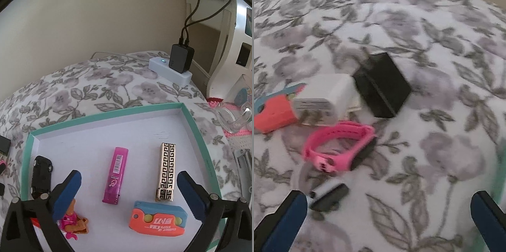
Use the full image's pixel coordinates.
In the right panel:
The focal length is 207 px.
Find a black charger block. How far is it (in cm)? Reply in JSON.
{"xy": [382, 85], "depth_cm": 17.9}
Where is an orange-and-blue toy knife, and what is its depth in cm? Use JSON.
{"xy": [273, 111], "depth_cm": 19.0}
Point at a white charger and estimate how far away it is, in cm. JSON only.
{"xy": [325, 100], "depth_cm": 14.7}
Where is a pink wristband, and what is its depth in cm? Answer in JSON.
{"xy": [338, 147], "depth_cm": 19.8}
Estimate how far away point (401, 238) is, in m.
0.168
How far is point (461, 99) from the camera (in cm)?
21.6
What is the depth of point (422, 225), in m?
0.173
